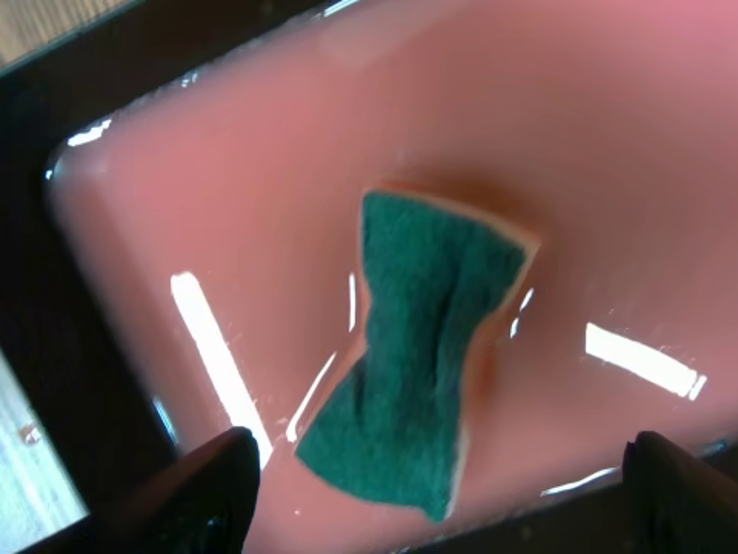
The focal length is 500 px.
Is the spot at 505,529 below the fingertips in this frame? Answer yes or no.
Yes.

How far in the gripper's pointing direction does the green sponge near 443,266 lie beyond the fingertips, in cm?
5 cm.

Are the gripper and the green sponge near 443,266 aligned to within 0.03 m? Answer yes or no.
Yes.

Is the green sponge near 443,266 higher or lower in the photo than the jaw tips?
Higher.

